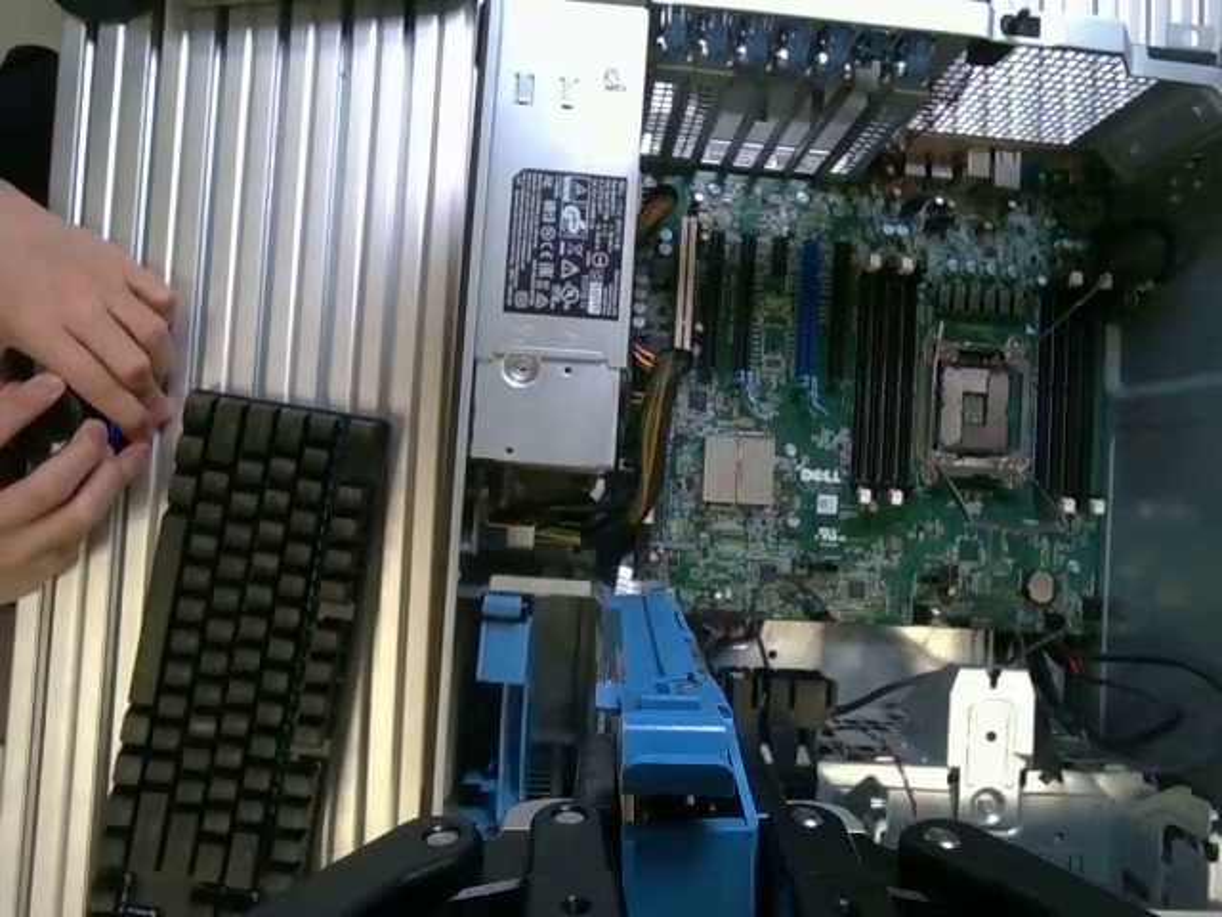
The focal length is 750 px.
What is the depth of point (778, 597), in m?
0.480
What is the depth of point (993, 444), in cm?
49.0
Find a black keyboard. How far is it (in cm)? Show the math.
Pixel: (264, 568)
Edge pixels: (139, 648), (340, 688)
Size in the image = √((340 − 139)² + (688 − 648)²) = 205 px
Actual size ≈ 12.3 cm
Distance = focal length × actual size ÷ size in the image = 750 × 12.3 ÷ 205 = 45.0 cm
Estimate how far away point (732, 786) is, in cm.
10.4
